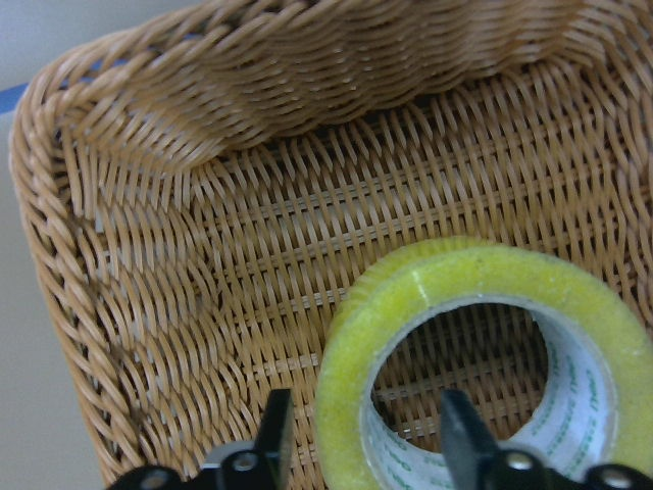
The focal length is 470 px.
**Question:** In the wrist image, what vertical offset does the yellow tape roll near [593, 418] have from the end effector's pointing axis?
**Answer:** down 1.1 cm

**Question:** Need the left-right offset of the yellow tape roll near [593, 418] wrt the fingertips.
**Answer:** right 9.0 cm

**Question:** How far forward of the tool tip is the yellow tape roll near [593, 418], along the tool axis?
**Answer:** 2.0 cm

